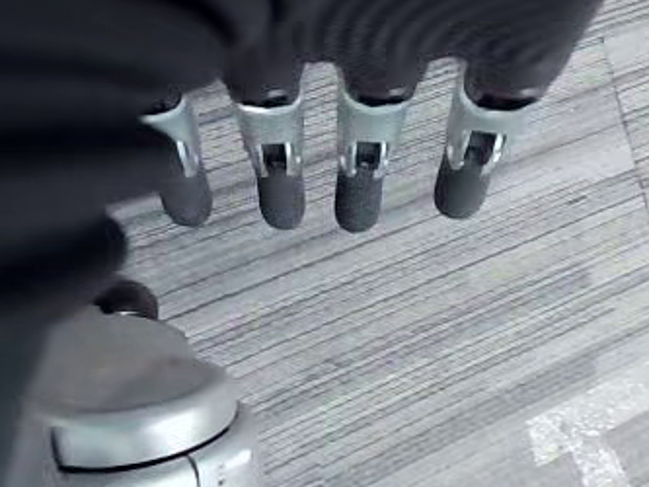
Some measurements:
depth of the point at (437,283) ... 0.61 meters
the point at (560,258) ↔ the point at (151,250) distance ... 0.41 meters
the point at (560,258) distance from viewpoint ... 0.65 meters
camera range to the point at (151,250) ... 0.52 meters
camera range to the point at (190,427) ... 0.26 meters
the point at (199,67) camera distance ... 0.07 meters
